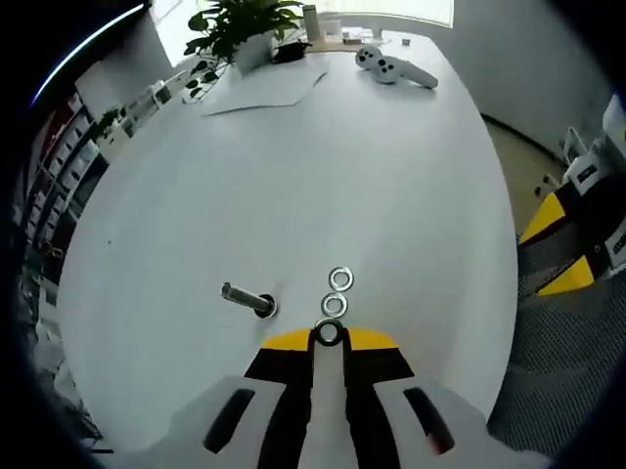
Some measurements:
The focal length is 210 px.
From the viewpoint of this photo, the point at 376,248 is 16.5 cm away.
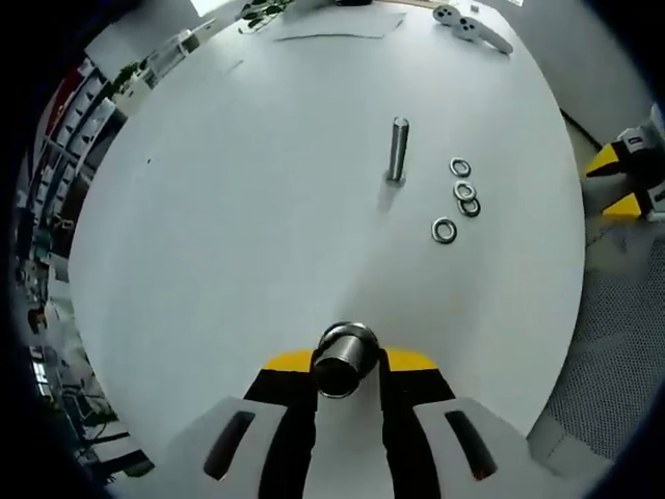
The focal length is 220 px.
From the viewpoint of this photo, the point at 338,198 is 16.4 cm away.
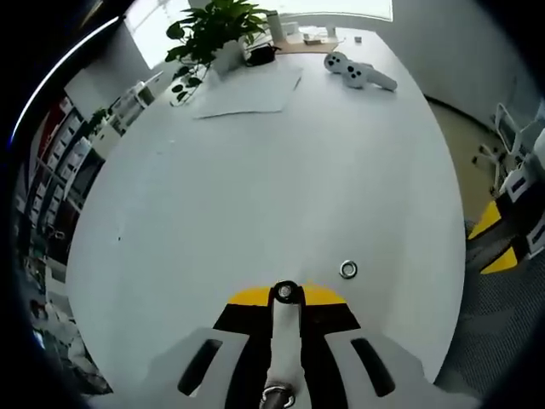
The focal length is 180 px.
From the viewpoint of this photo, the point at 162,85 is 177.8 cm away.
